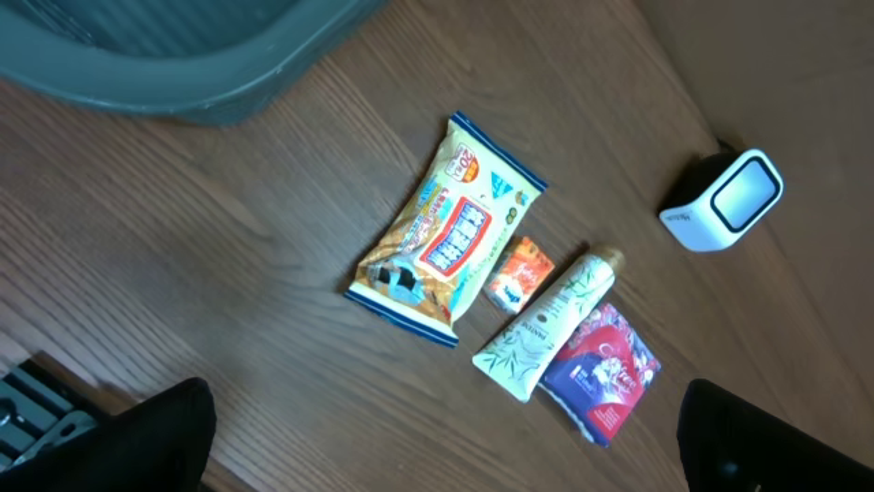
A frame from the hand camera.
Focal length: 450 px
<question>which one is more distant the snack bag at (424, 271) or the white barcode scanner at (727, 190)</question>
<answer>the white barcode scanner</answer>
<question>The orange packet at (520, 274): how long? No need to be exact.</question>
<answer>~3 inches</answer>
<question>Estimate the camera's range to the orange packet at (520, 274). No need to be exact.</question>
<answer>~19 inches</answer>
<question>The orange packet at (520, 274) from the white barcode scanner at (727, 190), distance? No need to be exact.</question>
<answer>~12 inches</answer>
